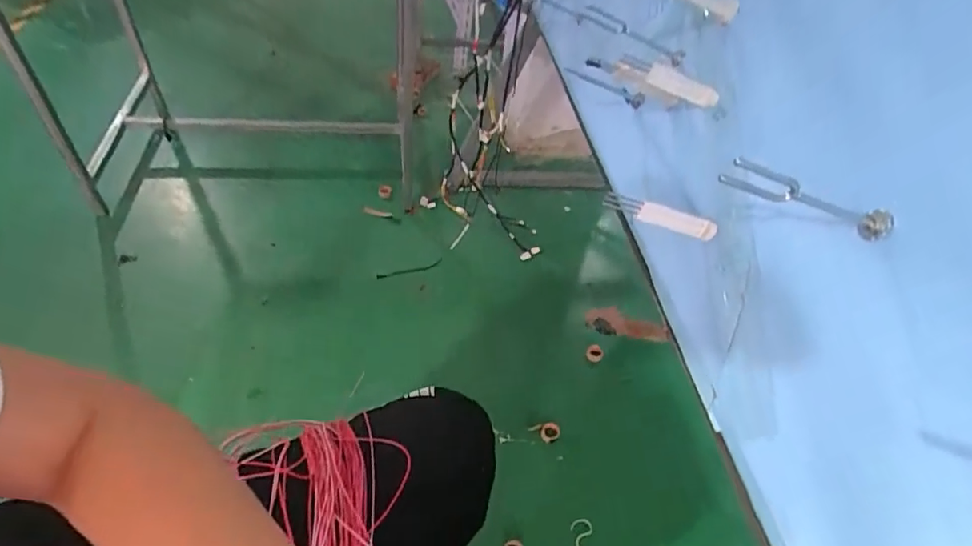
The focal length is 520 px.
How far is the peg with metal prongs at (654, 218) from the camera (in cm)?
55.7
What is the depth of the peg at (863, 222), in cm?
40.7
